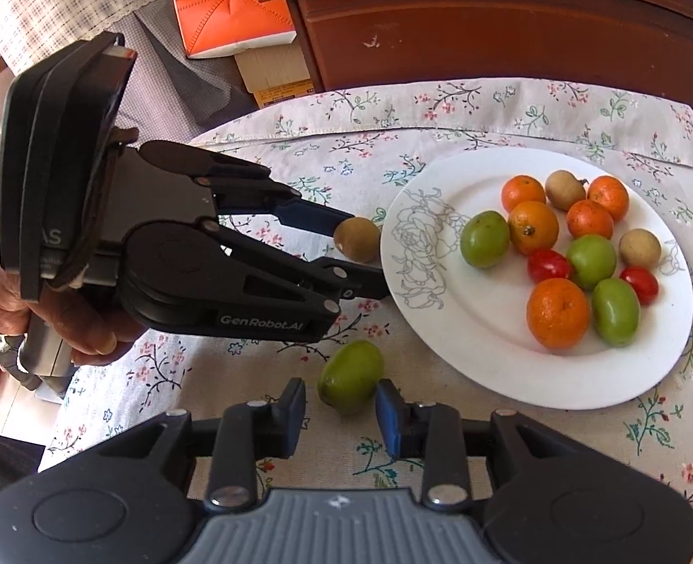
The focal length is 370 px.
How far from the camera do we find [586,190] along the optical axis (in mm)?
220

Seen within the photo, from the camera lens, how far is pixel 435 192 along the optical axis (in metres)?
0.243

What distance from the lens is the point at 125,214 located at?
12.3cm

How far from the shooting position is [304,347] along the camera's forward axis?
0.206 meters

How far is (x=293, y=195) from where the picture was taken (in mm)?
212

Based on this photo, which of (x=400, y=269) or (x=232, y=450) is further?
(x=400, y=269)

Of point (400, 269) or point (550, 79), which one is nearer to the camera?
point (400, 269)

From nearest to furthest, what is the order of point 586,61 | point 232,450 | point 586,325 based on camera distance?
1. point 232,450
2. point 586,325
3. point 586,61

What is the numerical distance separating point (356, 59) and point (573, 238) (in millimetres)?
265

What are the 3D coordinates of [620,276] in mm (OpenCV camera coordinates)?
(157, -5, 169)

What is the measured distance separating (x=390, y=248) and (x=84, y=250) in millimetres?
160

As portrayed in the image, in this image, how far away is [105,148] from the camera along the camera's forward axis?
0.126 m

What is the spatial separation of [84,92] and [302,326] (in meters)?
0.115

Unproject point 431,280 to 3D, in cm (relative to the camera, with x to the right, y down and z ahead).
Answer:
(4.6, -0.1, 20.0)

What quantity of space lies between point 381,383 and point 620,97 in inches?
13.83

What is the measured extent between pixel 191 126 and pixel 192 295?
1.515ft

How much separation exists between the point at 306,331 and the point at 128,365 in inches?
6.34

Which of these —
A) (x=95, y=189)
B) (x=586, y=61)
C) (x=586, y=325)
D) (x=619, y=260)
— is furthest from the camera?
(x=586, y=61)

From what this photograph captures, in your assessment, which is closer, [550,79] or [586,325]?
[586,325]

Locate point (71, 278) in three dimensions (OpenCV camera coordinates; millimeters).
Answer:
(-95, -2, 102)

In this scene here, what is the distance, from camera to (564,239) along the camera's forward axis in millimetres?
206

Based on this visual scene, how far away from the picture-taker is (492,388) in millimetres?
151

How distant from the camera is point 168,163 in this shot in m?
0.166
